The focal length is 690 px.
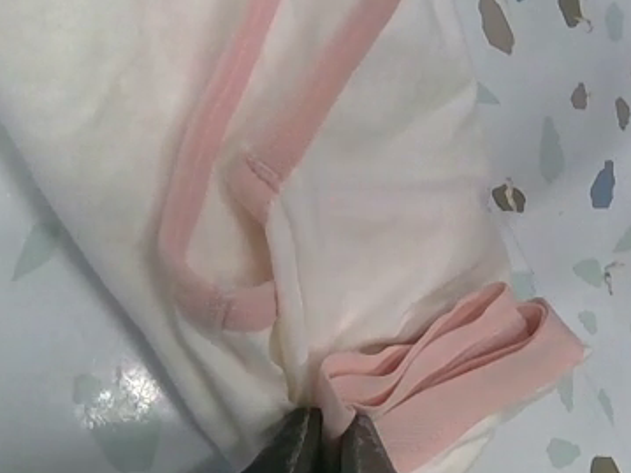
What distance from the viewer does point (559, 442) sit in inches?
7.87

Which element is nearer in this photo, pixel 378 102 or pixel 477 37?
pixel 378 102

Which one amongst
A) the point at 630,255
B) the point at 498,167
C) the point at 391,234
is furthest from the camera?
the point at 630,255

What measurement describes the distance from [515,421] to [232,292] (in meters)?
0.10

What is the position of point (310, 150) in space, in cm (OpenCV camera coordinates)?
(-0.1, -1.7, 14.2)

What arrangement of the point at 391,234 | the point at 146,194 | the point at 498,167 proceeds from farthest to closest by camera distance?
the point at 498,167
the point at 391,234
the point at 146,194

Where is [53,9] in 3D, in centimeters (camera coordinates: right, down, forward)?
(-4.3, -3.7, 12.2)

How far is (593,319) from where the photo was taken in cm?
21.5

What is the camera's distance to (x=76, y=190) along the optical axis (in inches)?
4.84

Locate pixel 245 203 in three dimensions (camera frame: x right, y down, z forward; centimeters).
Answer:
(-1.3, -0.6, 13.5)

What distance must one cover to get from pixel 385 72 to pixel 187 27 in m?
0.04

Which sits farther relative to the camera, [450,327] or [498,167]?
[498,167]

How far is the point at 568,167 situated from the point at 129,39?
0.14 m

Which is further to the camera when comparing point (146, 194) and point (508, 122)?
point (508, 122)

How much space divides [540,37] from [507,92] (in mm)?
26

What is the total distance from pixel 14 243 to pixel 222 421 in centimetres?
5.1

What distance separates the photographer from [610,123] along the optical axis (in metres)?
0.23

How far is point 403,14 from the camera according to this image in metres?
0.15

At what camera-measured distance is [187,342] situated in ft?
0.43

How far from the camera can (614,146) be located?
232 mm

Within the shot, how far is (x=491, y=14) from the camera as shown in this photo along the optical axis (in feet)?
0.67

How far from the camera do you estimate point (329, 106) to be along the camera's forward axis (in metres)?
0.14
